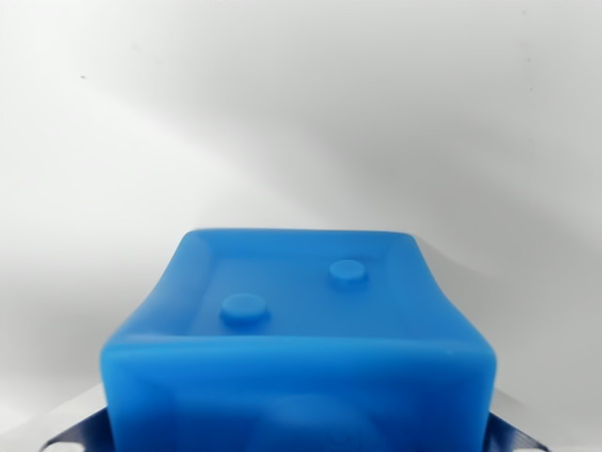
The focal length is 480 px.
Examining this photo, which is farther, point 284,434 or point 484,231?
point 484,231

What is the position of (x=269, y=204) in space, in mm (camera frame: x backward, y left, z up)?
(-110, 9, 5)

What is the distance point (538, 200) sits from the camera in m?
0.109

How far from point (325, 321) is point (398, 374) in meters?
0.014

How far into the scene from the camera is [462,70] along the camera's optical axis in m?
0.101

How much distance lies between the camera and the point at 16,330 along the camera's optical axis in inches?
4.71

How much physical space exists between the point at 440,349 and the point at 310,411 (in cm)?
2.1

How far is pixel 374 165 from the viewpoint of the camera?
0.107m

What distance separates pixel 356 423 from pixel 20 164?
9.1 cm

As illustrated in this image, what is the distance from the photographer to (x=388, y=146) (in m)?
0.106

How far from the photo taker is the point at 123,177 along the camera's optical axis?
0.109 m

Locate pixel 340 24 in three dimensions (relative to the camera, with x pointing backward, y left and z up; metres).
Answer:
(-0.099, -0.006, 0.042)

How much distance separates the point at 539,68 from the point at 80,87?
3.85 inches

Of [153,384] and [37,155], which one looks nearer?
[153,384]

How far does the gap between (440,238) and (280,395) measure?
5.9cm

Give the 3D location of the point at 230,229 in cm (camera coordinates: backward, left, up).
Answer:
(-11.1, 1.8, 0.0)

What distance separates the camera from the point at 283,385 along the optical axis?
0.069m

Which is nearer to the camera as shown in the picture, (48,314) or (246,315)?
(246,315)

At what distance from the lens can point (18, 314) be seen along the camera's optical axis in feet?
0.388

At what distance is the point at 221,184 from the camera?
0.357ft

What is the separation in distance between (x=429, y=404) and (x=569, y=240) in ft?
0.208
